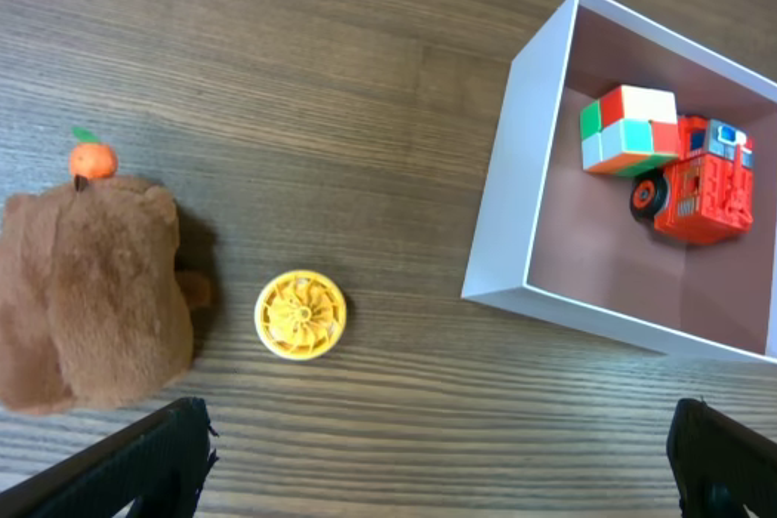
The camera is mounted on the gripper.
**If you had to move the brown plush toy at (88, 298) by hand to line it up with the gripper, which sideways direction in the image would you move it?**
Right

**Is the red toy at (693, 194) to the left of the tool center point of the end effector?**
No

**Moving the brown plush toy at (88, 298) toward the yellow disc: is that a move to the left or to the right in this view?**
Right

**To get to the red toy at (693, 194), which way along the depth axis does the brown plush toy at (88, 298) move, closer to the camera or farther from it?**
Farther

